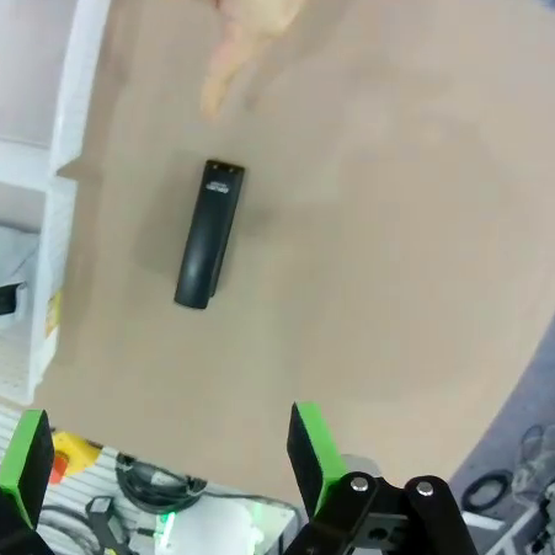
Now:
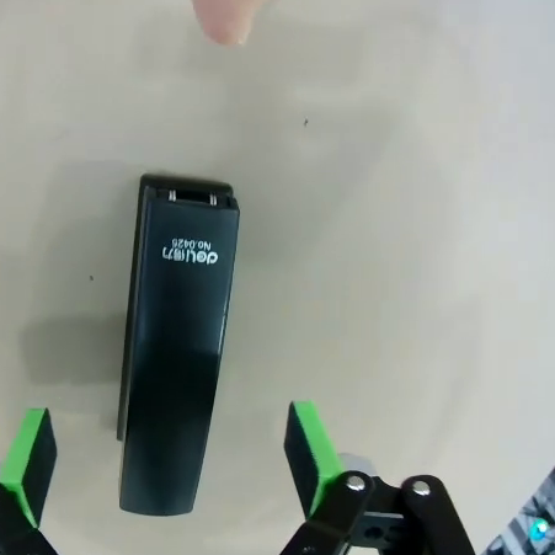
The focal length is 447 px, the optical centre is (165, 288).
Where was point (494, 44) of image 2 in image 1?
[392, 109]
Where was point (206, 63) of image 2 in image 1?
[239, 117]
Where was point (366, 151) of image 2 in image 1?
[310, 162]
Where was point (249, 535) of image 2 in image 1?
[243, 388]
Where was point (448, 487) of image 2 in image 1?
[384, 397]
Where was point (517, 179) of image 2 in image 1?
[408, 183]
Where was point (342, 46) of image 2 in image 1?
[301, 113]
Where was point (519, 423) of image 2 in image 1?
[439, 360]
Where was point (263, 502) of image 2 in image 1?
[253, 360]
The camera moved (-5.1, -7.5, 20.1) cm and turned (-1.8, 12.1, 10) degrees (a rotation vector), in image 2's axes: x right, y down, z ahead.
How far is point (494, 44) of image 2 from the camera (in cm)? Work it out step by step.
Same point in image 1: (392, 109)
Lens distortion: too large to triangulate
Estimated depth ≈ 13.0 cm
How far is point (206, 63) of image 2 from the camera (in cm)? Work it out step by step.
Same point in image 1: (239, 117)
Lens distortion: too large to triangulate
Estimated depth ≈ 13.7 cm
